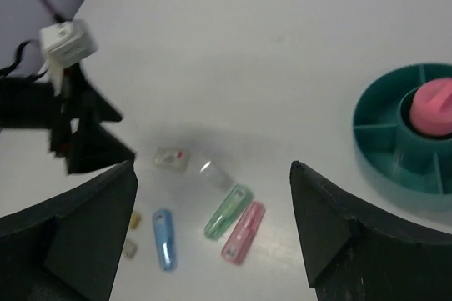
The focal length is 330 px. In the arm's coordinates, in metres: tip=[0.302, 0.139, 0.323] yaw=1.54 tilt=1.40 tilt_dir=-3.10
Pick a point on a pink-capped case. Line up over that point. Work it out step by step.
Pink-capped case: at (443, 106)
Where the gripper would land: (312, 257)
Offset right in the image ≈ 0.140 m
Offset up in the image ≈ 0.092 m
Image right, in the arm's axes = (cos(yaw), sin(yaw)) = (cos(1.54), sin(1.54)) = (0.031, 1.000)
Image up, in the arm's axes = (-sin(yaw), cos(yaw)) = (-1.000, 0.031)
Move = offset right × image right + offset up × image up = 0.140 × (0.031, 1.000) + 0.092 × (-1.000, 0.031) = (-0.088, 0.143) m
Target = tip + move = (0.302, 0.139) + (-0.088, 0.143) = (0.214, 0.282) m
Distance to move = √((-0.088)² + 0.143²) = 0.168 m
Already lined up (within 0.02 m)? 0.168 ≥ 0.02, so no
